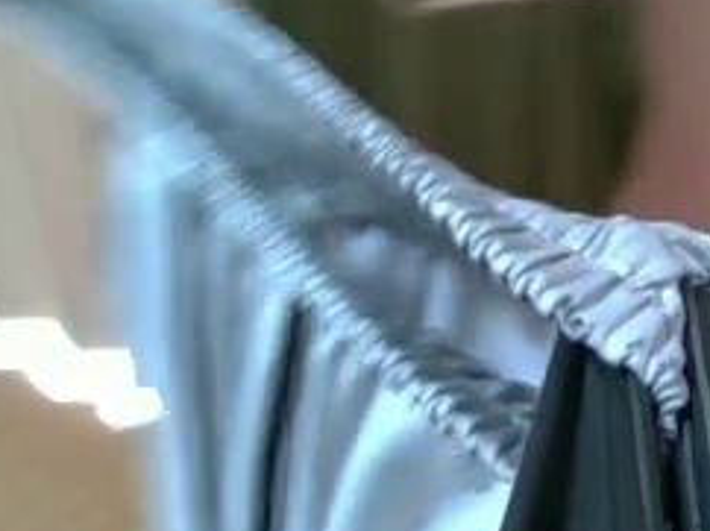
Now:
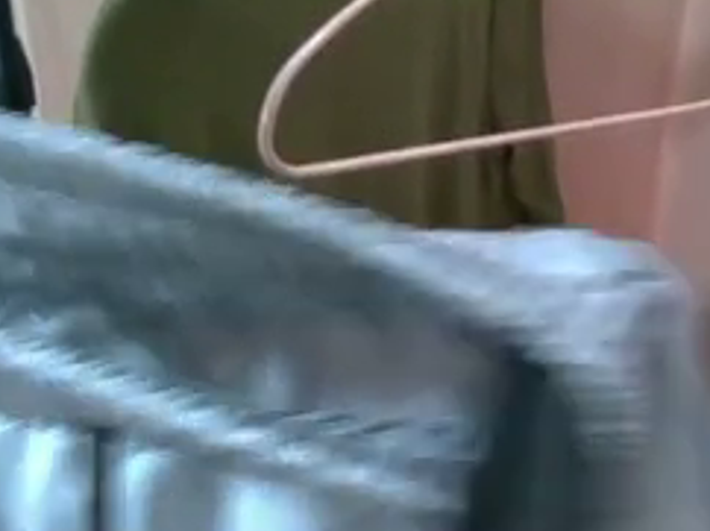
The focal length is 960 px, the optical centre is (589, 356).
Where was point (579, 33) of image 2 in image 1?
out of view
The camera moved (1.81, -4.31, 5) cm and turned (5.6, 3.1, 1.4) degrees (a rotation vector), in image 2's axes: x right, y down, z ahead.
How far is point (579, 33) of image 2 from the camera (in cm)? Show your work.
Match in image 1: out of view, so can't triangulate
Depth by eye ≈ 69.6 cm
